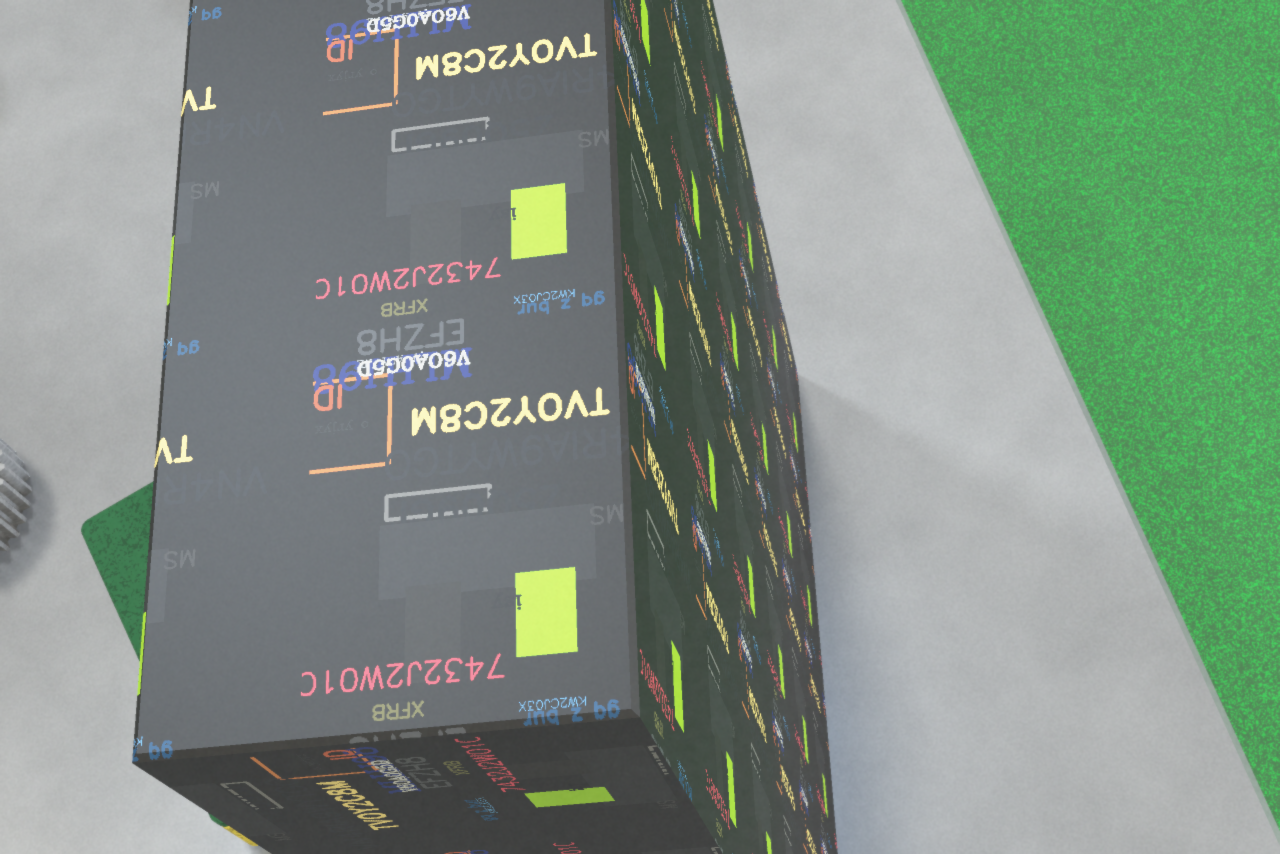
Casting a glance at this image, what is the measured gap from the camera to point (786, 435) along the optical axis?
1.616ft

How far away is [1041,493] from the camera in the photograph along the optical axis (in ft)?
1.79

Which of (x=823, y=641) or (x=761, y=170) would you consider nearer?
(x=823, y=641)

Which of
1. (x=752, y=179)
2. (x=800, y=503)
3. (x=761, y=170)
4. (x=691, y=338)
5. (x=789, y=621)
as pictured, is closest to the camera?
(x=691, y=338)

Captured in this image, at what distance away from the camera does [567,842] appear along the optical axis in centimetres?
25.7

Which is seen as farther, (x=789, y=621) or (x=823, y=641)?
(x=823, y=641)

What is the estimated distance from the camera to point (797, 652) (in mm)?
447

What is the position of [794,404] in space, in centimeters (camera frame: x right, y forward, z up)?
(4.3, 54.0, 0.6)

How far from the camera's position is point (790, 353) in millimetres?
548

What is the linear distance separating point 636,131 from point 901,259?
33.3 centimetres

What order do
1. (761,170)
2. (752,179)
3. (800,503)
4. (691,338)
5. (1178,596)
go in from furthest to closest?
(1178,596), (761,170), (800,503), (752,179), (691,338)

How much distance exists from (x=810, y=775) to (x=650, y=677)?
0.23m

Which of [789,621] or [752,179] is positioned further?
[752,179]

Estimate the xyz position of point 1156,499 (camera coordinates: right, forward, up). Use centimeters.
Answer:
(36.1, 135.5, -5.1)

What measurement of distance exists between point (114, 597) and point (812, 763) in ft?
0.70

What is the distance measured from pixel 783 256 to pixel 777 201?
0.065 feet

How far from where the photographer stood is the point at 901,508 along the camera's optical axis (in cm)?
55.0

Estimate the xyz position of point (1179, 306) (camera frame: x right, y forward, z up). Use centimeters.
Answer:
(39.4, 141.4, 8.8)

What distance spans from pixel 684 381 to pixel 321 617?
0.270ft

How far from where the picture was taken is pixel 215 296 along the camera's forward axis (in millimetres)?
240

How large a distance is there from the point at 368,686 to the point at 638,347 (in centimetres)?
5.5

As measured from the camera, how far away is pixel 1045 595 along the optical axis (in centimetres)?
53.2

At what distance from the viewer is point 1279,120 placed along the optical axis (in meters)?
1.46
